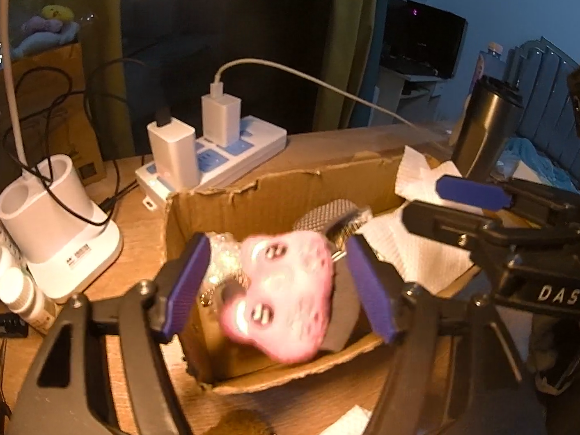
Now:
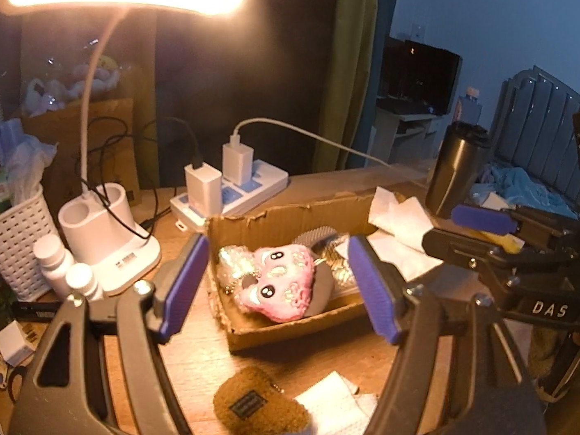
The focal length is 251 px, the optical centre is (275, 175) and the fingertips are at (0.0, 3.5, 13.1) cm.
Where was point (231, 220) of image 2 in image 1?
[206, 196]
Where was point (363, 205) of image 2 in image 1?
[388, 171]
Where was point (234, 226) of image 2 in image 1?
[212, 203]
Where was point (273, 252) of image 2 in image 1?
[270, 244]
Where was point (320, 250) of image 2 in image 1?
[336, 235]
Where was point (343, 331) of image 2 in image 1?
[368, 359]
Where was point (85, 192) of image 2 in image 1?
[24, 170]
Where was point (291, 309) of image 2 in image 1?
[301, 344]
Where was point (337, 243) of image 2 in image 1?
[358, 224]
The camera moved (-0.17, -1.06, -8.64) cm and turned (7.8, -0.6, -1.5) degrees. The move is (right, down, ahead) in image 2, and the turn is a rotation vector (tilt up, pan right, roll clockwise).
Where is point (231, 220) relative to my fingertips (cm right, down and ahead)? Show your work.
In image 1: (206, 196)
Lens distortion: small
With the camera's turn undone = (206, 196) rotated by (-7.8, 0.6, 1.5) degrees = (206, 229)
Parallax in x = 206 - 231 = -25 px
Pixels from centre = 206 - 275 = -69 px
Depth = (focal length · move right - pixels from centre · move ahead) / parallax = (251 · (-0.17) - (-69) · (-8.64)) / (-25) = (-42.67 - 596.16) / (-25) = -638.83 / (-25) = 25.6 cm
Right of the camera ≈ -4.6 cm
Down from the camera ≈ 4.7 cm
Offset = (right, down, depth) - fingertips = (-4.6, 4.7, 25.6) - (0.0, 3.5, 13.1) = (-4.6, 1.2, 12.5) cm
Is that point where the fingertips would close? no
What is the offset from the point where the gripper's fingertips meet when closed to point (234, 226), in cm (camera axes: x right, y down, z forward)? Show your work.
In image 1: (212, 203)
Lens distortion: small
With the camera's turn undone = (212, 203) rotated by (-7.8, 0.6, 1.5) degrees = (212, 237)
Parallax in x = 212 - 234 = -22 px
Pixels from centre = 212 - 275 = -63 px
Depth = (focal length · move right - pixels from centre · move ahead) / parallax = (251 · (-0.17) - (-63) · (-8.64)) / (-22) = (-42.67 - 544.32) / (-22) = -586.99 / (-22) = 26.7 cm
Right of the camera ≈ -4.4 cm
Down from the camera ≈ 5.6 cm
Offset = (right, down, depth) - fingertips = (-4.4, 5.6, 26.7) - (0.0, 3.5, 13.1) = (-4.4, 2.1, 13.6) cm
Is that point where the fingertips would close? no
